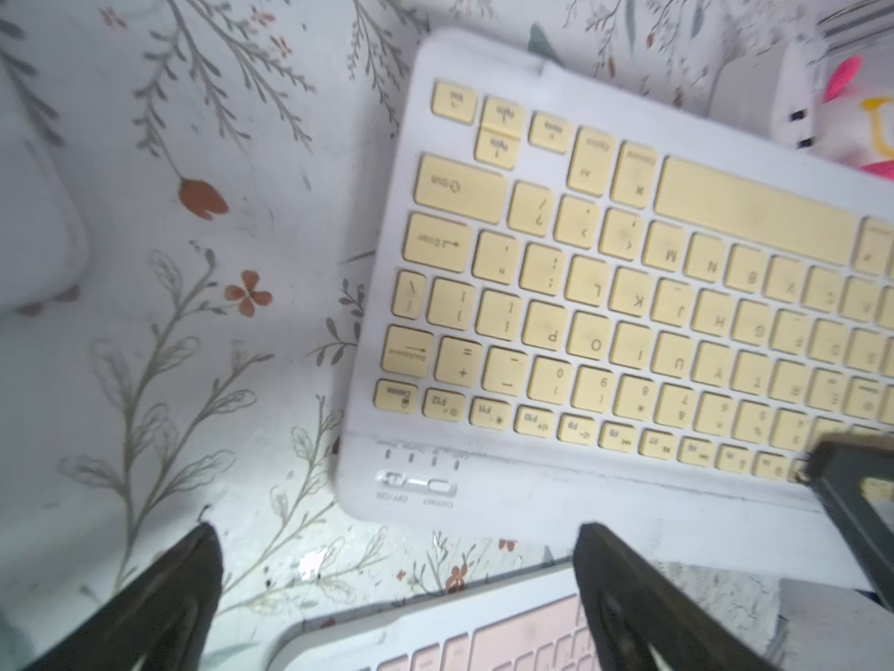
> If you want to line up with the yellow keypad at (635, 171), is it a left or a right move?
Should be right.
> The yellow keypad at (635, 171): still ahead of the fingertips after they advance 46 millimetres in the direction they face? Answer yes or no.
yes
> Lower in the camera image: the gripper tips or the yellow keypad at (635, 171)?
The gripper tips are lower in the camera image.
